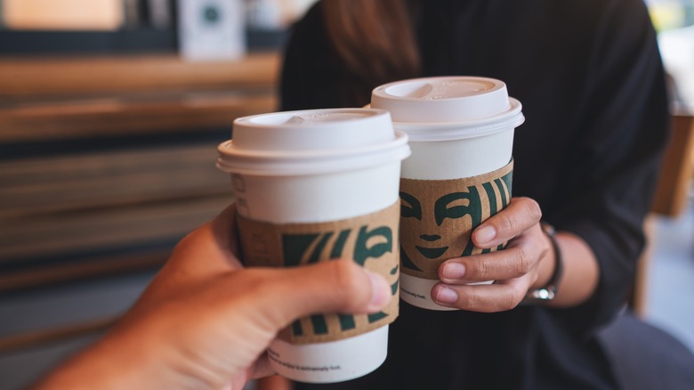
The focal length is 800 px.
[INFO] the white paper coffee cup at (316, 199) ↔ the brown cardboard cup sleeve at (329, 247) distance: 2.3 centimetres
[INFO] depth of the white paper coffee cup at (316, 199): 37.4 centimetres
[INFO] depth at the spot at pixel (314, 233): 37.4 centimetres
[INFO] the spot at pixel (293, 280) camera range: 35.5 centimetres
[INFO] the white plastic lid at (311, 142) observed depth: 36.8 centimetres
[INFO] measured depth of the brown cardboard cup sleeve at (329, 247): 37.5 centimetres
[INFO] depth at the spot at pixel (360, 161): 36.9 centimetres
[INFO] camera-to-spot at pixel (270, 290) distance: 35.2 centimetres
